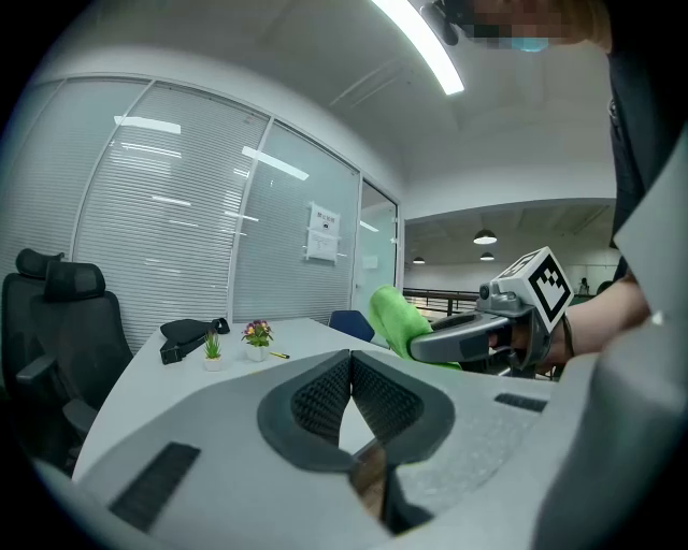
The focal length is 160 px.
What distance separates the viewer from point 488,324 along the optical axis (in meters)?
0.117

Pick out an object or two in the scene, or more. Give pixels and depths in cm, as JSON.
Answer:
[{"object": "cloth", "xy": [400, 321], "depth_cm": 15.9}]

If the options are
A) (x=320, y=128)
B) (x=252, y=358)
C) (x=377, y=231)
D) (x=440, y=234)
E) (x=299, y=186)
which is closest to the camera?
(x=252, y=358)

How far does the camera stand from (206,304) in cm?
79.6

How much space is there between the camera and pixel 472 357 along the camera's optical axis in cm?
11.7

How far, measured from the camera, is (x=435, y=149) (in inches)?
90.22

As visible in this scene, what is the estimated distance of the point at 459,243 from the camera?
10.096 ft

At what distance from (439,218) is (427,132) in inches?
68.46

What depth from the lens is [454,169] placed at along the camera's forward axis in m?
2.058

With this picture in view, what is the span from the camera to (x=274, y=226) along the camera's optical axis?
111.1cm

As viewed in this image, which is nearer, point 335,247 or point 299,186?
point 299,186

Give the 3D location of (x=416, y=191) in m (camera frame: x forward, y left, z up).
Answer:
(2.463, -1.195, 1.369)

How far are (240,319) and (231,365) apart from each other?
22.95 inches

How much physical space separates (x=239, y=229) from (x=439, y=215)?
2.520m

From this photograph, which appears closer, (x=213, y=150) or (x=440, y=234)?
(x=213, y=150)

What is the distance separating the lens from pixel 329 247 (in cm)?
144.8

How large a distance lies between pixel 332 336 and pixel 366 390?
0.854 metres

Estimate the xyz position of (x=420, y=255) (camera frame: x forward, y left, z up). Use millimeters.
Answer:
(3534, -1723, 394)
